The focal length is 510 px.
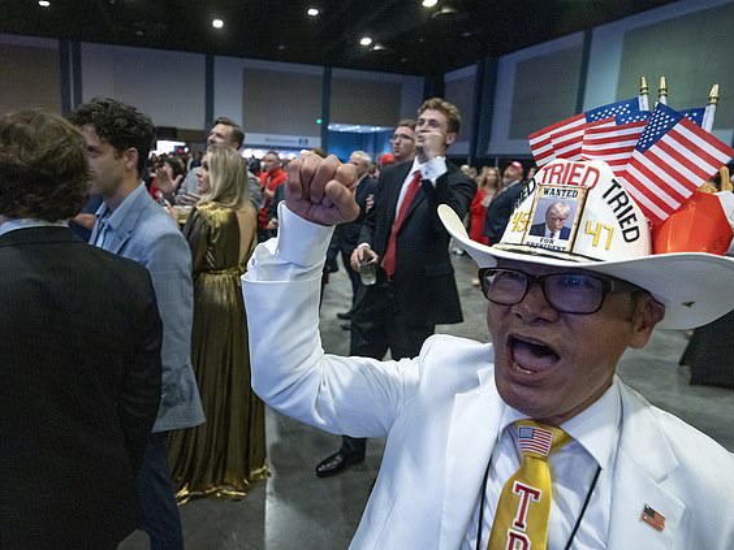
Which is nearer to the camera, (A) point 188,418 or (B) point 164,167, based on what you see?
(A) point 188,418

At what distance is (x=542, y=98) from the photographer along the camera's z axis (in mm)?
13542

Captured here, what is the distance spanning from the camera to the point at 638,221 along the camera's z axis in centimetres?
90

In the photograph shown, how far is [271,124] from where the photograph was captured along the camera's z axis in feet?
54.7

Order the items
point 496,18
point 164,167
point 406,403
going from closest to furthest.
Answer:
point 406,403
point 164,167
point 496,18

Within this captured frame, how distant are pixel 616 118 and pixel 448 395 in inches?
24.4

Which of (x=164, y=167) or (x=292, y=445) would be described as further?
(x=164, y=167)

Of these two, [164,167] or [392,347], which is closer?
[392,347]

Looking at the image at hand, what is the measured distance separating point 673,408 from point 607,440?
345cm

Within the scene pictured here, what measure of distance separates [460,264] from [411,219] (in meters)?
6.84

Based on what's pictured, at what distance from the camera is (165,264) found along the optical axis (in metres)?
1.71

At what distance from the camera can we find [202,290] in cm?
247

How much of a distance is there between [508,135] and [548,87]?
183 centimetres

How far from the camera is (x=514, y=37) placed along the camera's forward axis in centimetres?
1265

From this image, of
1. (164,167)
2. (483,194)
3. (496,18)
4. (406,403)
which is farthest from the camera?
(496,18)

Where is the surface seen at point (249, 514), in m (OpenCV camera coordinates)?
(-0.56, 1.14, 2.41)

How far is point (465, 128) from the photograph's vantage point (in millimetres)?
16689

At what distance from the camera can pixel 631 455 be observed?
0.91 m

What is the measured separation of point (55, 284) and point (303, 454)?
84.0 inches

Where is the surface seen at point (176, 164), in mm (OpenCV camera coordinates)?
(-2817, -1632, 7450)

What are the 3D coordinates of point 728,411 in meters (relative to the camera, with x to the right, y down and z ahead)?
(2.61, 0.99, 3.79)

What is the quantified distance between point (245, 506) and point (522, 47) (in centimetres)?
1431

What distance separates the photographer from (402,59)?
15.3 metres
